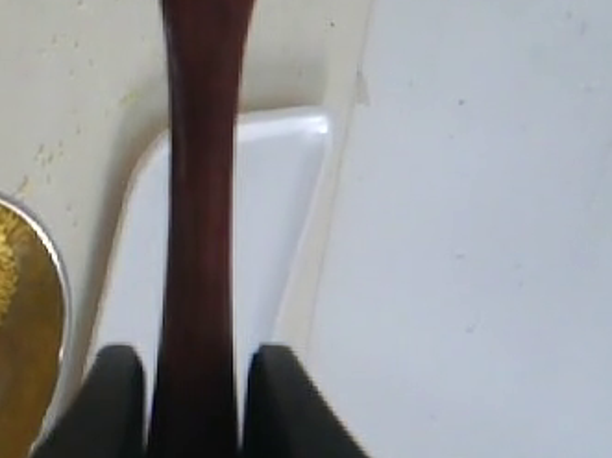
Q1. So how far away from us is point 368,200 in this picture?
A1. roughly 596 mm

Q2. So how far away from us is point 479,84 in this picture?
A2. roughly 525 mm

Q3. So how far away from us is point 224,344 in this picture?
A3. roughly 104 mm

